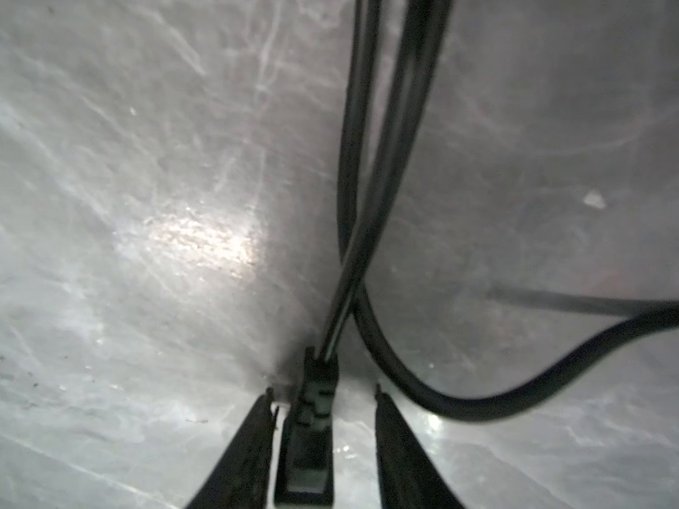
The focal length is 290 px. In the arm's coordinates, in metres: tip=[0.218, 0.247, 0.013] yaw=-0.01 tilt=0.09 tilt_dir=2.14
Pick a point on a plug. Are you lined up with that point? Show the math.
Plug: at (305, 440)
Spot straight below the gripper: (317, 396)
Gap right in the image ≈ -0.002 m
Gap up in the image ≈ 0.012 m, ignoring height (the point only appears below the landing spot because of the viewpoint)
Image right, in the arm's axes = (cos(yaw), sin(yaw)) = (cos(-0.01), sin(-0.01)) = (1.000, -0.010)
Image up, in the arm's axes = (-sin(yaw), cos(yaw)) = (0.010, 1.000)
Move = gap right × image right + gap up × image up = -0.002 × (1.000, -0.010) + 0.012 × (0.010, 1.000) = (-0.002, 0.012) m
New position = tip + move = (0.218, 0.247) + (-0.002, 0.012) = (0.216, 0.259) m
Length of the move = √((-0.002)² + 0.012²) = 0.012 m
Lined up (within 0.02 m)? 0.012 < 0.02, so yes
